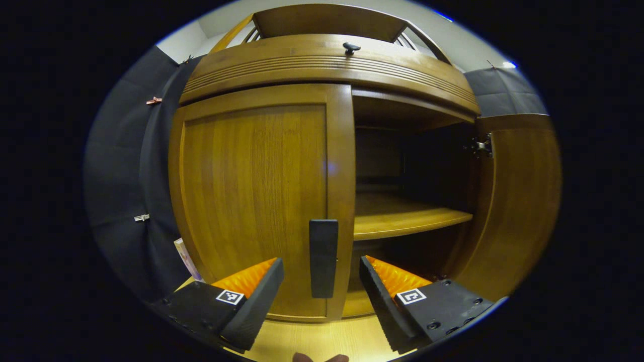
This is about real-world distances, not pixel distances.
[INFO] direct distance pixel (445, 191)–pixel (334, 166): 31.1 cm
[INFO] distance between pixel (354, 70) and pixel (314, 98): 8.1 cm
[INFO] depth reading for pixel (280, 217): 19.8 cm
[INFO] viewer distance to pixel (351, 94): 17.9 cm
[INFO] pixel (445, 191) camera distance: 30.6 cm
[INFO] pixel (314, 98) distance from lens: 17.6 cm
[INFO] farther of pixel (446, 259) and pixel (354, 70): pixel (446, 259)
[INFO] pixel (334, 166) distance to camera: 19.0 cm
